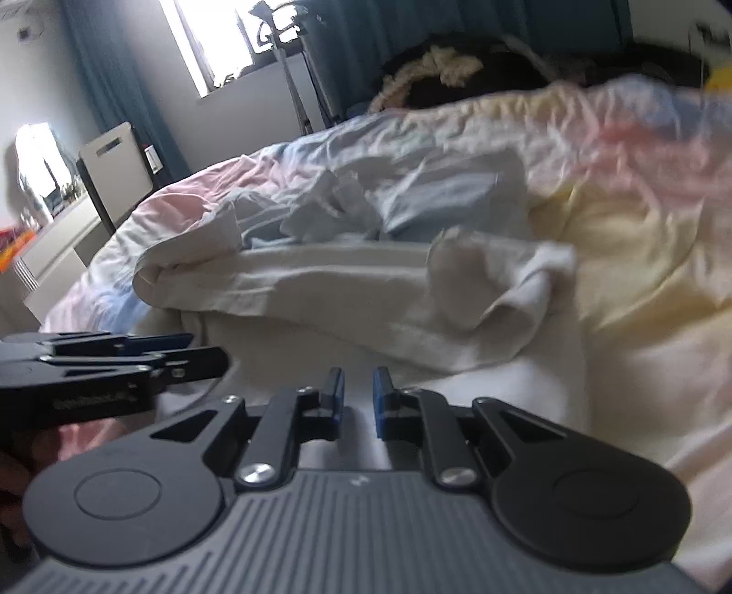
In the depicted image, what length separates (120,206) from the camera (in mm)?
1090

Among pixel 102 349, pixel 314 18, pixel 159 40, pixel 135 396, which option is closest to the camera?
pixel 135 396

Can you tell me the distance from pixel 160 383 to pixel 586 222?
32.5 cm

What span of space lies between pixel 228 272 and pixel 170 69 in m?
1.942

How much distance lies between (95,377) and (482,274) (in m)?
0.189

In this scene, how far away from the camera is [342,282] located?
0.628 ft

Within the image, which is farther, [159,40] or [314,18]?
[159,40]

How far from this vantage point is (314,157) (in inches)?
20.44

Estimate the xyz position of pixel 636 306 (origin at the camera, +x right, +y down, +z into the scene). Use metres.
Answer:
(0.174, 0.007, 0.160)

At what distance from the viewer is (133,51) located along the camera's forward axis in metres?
1.247

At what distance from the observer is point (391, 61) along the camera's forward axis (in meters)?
1.311

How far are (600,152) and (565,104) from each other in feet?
0.598

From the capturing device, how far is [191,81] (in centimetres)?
145.1

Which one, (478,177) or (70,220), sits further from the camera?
(70,220)

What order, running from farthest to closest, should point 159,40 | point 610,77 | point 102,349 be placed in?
point 159,40
point 610,77
point 102,349

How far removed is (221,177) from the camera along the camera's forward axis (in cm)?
58.8

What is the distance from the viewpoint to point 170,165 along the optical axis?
5.449 feet

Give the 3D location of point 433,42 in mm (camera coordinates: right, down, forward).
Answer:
(335, -1120, 1180)

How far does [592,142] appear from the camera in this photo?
34.5cm

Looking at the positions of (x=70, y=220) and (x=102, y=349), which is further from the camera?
(x=70, y=220)

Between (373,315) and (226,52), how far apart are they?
6.468 ft

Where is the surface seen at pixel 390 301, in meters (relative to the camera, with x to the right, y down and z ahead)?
(0.018, 0.003, 0.182)

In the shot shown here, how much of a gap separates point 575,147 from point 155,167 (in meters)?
1.920
